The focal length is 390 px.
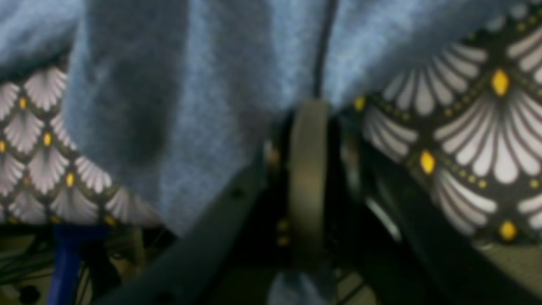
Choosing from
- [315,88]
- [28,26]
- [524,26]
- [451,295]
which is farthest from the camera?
[28,26]

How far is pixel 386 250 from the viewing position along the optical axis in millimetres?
77

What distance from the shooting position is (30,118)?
212 mm

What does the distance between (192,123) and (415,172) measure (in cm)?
7.1

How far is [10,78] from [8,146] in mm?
36

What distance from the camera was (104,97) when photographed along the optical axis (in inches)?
5.20

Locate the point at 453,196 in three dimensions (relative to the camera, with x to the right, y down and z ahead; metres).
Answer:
(0.047, 0.012, 0.094)

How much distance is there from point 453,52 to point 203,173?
0.082 meters

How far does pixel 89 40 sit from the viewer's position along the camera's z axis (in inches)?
5.02

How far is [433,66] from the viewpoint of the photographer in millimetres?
97

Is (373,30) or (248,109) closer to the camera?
(373,30)

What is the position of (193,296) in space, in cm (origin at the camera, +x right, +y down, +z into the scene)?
(-1.1, 2.2, 6.0)

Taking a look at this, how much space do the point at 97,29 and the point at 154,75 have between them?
0.020 metres

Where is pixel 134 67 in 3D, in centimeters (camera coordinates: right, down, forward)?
(-4.3, -2.7, 13.1)

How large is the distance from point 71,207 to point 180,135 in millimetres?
85

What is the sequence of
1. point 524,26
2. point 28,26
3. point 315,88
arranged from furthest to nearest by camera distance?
point 28,26
point 315,88
point 524,26

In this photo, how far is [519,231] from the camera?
0.087 meters

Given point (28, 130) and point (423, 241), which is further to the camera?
point (28, 130)

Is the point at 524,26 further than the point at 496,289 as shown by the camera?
Yes

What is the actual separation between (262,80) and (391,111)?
4.0 centimetres

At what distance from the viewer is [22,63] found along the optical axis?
0.212 metres

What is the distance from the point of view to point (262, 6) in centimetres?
11.6

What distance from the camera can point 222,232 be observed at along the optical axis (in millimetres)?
75
